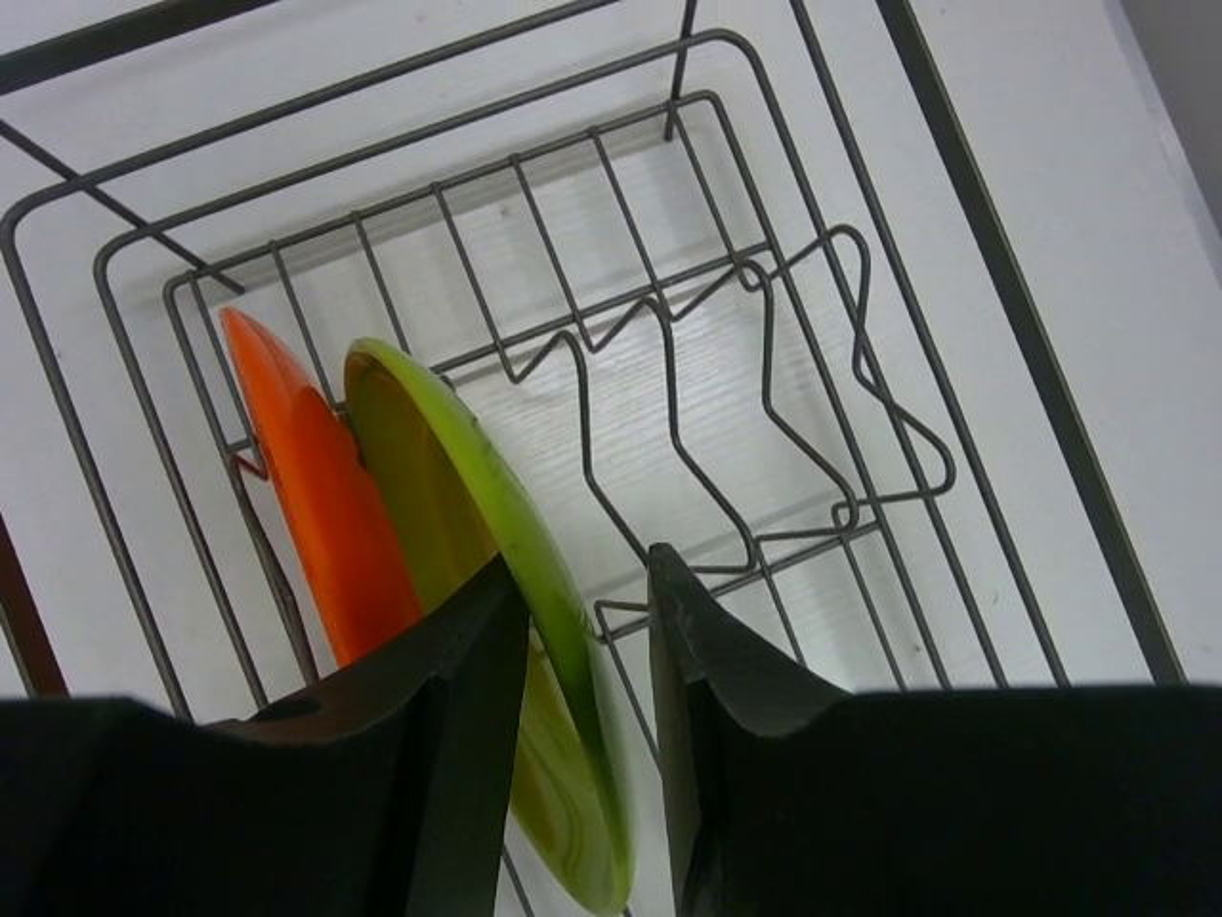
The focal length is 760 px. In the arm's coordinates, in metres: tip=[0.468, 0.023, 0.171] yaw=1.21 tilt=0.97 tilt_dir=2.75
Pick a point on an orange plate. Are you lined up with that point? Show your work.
Orange plate: pixel (333, 507)
Where the gripper would land if lowered vertically: (584, 551)
Offset right in the image ≈ -0.052 m
Offset up in the image ≈ 0.010 m
Image right, in the arm's axes = (cos(yaw), sin(yaw)) = (cos(1.21), sin(1.21)) = (0.353, 0.936)
Image up, in the arm's axes = (-sin(yaw), cos(yaw)) = (-0.936, 0.353)
Move = offset right × image right + offset up × image up = -0.052 × (0.353, 0.936) + 0.010 × (-0.936, 0.353) = (-0.028, -0.045) m
New position = tip + move = (0.468, 0.023) + (-0.028, -0.045) = (0.440, -0.022) m
Distance to move = √((-0.028)² + (-0.045)²) = 0.053 m
Lined up (within 0.02 m)? 0.053 ≥ 0.02, so no
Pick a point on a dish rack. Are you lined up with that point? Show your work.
Dish rack: pixel (684, 383)
Where the gripper would land if lowered vertically: (584, 551)
Offset right in the image ≈ 0.039 m
Offset up in the image ≈ 0.064 m
Image right, in the arm's axes = (cos(yaw), sin(yaw)) = (cos(1.21), sin(1.21)) = (0.353, 0.936)
Image up, in the arm's axes = (-sin(yaw), cos(yaw)) = (-0.936, 0.353)
Move = offset right × image right + offset up × image up = 0.039 × (0.353, 0.936) + 0.064 × (-0.936, 0.353) = (-0.046, 0.059) m
New position = tip + move = (0.468, 0.023) + (-0.046, 0.059) = (0.422, 0.082) m
Distance to move = √((-0.046)² + 0.059²) = 0.075 m
Lined up (within 0.02 m)? 0.075 ≥ 0.02, so no
